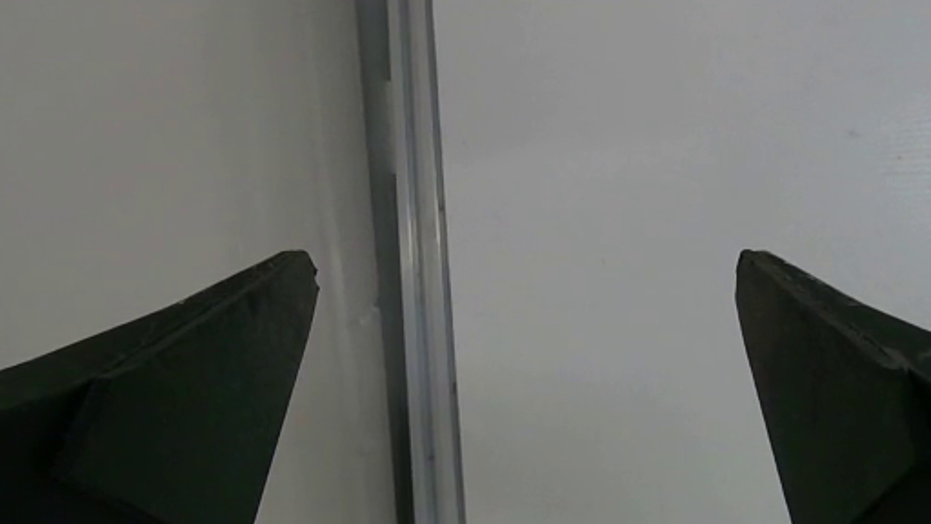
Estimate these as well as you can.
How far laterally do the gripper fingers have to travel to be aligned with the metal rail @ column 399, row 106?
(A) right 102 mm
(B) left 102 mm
B
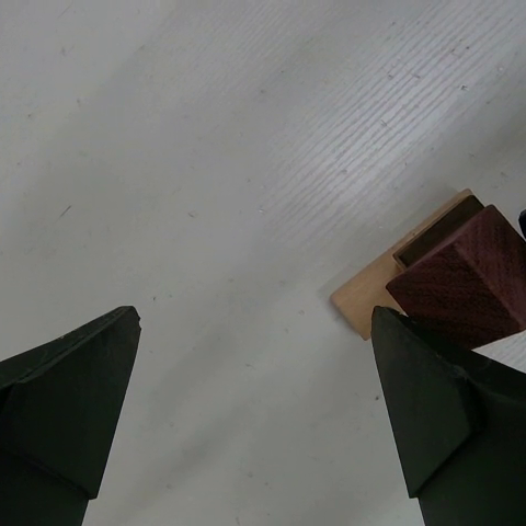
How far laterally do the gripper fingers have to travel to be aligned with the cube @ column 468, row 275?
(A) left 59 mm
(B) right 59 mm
B
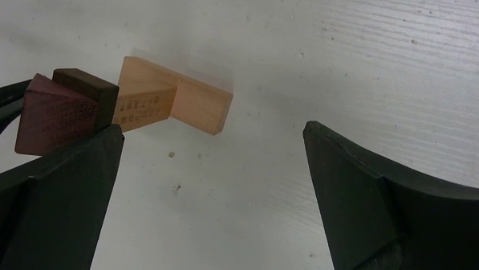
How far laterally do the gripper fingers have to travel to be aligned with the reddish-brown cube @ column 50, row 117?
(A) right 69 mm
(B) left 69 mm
B
